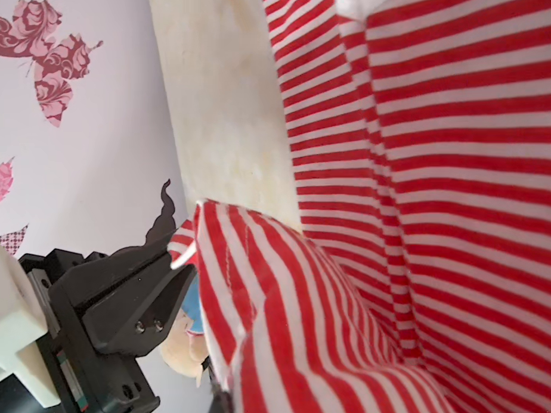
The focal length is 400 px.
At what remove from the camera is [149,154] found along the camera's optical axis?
0.682 m

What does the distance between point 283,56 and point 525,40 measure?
159 millimetres

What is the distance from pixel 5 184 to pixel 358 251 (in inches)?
23.09

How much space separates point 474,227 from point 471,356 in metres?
0.054

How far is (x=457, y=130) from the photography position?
0.531 ft

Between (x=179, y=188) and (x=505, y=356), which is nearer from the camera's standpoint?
(x=505, y=356)

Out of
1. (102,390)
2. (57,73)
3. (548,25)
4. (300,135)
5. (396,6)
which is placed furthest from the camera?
(57,73)

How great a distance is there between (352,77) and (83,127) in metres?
0.550

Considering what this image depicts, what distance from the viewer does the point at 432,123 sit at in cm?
17.1

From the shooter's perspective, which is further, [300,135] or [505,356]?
[300,135]

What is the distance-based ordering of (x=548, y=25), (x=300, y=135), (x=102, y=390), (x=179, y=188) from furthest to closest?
(x=179, y=188) → (x=300, y=135) → (x=102, y=390) → (x=548, y=25)

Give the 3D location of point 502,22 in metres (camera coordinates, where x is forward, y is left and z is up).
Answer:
(0.137, -0.075, 0.057)

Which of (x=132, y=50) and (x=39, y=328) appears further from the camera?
(x=132, y=50)

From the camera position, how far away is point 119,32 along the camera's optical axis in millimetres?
625

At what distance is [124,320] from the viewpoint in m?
0.212

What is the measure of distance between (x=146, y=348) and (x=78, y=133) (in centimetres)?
50.4

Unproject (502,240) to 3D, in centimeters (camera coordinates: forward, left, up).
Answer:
(15.7, -8.4, -1.1)

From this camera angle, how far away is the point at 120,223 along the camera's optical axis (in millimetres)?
682

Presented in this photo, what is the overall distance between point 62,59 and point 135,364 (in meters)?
0.537

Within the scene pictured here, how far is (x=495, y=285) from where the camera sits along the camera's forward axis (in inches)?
6.46

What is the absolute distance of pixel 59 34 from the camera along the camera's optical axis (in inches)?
23.09

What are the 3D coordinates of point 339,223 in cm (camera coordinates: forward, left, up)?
(25.4, -3.9, -0.9)

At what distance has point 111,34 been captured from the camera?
0.620 m
